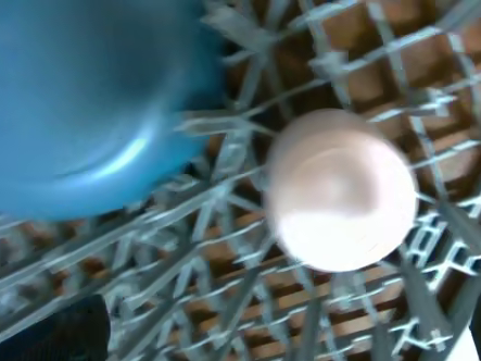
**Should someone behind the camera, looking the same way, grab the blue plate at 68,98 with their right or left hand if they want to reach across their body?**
right

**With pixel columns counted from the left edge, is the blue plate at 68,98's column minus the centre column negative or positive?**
negative

